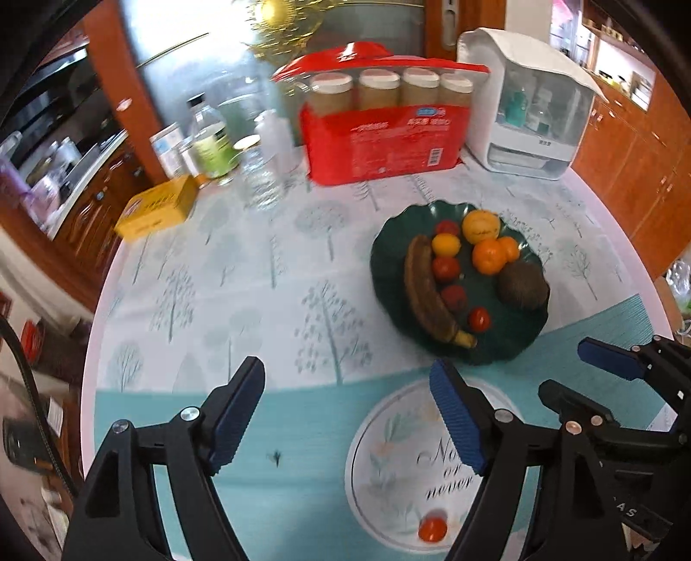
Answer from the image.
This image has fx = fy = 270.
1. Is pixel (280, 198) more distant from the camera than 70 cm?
no
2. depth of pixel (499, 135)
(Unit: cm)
Looks like 34.6 cm.
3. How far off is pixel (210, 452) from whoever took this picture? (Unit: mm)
60 mm, roughly.
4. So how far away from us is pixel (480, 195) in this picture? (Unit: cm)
It's roughly 39.6 cm from the lens.
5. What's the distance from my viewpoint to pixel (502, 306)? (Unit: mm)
Close to 284 mm.
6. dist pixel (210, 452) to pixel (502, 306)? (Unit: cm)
Around 32.4 cm.
